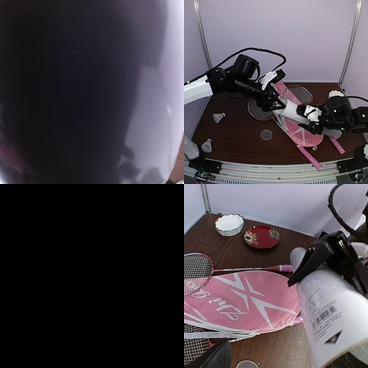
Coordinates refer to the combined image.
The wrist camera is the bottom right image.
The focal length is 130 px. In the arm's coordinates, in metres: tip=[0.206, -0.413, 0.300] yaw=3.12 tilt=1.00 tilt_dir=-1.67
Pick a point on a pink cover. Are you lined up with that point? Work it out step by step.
Pink cover: at (226, 299)
Where the gripper would land, going straight down: (266, 351)
Offset right in the image ≈ -0.131 m
Offset up in the image ≈ 0.149 m
Image right, in the arm's axes = (cos(yaw), sin(yaw)) = (cos(3.12), sin(3.12)) = (-1.000, 0.022)
Image up, in the arm's axes = (-sin(yaw), cos(yaw)) = (-0.022, -1.000)
Move = offset right × image right + offset up × image up = -0.131 × (-1.000, 0.022) + 0.149 × (-0.022, -1.000) = (0.128, -0.152) m
Target = tip + move = (0.206, -0.413) + (0.128, -0.152) = (0.334, -0.565) m
Length of the move = √(0.128² + (-0.152)²) = 0.199 m
Lined up (within 0.02 m)? 0.199 ≥ 0.02, so no
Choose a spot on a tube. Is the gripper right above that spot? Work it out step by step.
Tube: at (330, 310)
Where the gripper would land, going straight down: (266, 351)
Offset right in the image ≈ 0.034 m
Offset up in the image ≈ 0.022 m
Image right, in the arm's axes = (cos(yaw), sin(yaw)) = (cos(3.12), sin(3.12)) = (-1.000, 0.022)
Image up, in the arm's axes = (-sin(yaw), cos(yaw)) = (-0.022, -1.000)
Move = offset right × image right + offset up × image up = 0.034 × (-1.000, 0.022) + 0.022 × (-0.022, -1.000) = (-0.034, -0.021) m
Target = tip + move = (0.206, -0.413) + (-0.034, -0.021) = (0.172, -0.434) m
Length of the move = √((-0.034)² + (-0.021)²) = 0.040 m
Lined up (within 0.02 m)? 0.040 ≥ 0.02, so no
